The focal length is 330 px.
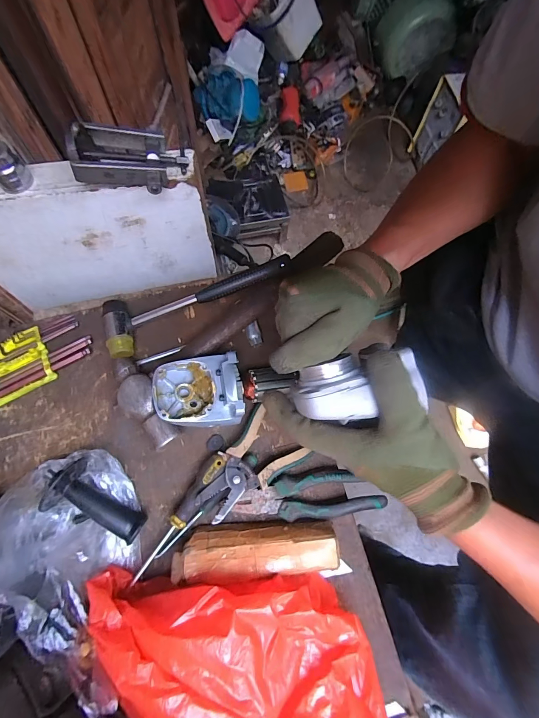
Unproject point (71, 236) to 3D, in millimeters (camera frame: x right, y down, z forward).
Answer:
(-289, -179, 480)

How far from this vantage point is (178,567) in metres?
0.359

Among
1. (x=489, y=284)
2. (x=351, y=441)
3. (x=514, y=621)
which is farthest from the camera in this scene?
(x=489, y=284)

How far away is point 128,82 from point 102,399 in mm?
895

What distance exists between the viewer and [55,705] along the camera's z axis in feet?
0.880

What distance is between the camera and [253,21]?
4.612 feet

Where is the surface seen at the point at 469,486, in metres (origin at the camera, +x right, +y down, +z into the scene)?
(0.148, 0.095, 0.251)

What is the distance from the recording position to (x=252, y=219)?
4.211 feet

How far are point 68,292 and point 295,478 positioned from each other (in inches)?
20.00

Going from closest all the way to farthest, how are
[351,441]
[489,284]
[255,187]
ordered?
[351,441], [489,284], [255,187]

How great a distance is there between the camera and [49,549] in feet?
1.213

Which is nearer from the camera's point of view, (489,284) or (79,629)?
(79,629)

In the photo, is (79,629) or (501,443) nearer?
(79,629)

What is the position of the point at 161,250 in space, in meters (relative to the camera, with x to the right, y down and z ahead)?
(-0.175, -0.175, 0.536)

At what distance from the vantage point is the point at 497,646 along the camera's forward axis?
0.288 m

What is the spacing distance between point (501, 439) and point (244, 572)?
0.347m

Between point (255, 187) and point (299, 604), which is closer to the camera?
point (299, 604)

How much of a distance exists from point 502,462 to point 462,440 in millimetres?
1006

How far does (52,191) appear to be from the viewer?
16.29 inches

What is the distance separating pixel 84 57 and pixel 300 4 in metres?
1.162

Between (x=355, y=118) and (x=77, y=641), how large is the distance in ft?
6.681

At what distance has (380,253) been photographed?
0.297m

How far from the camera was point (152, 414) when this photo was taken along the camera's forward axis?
0.405 metres
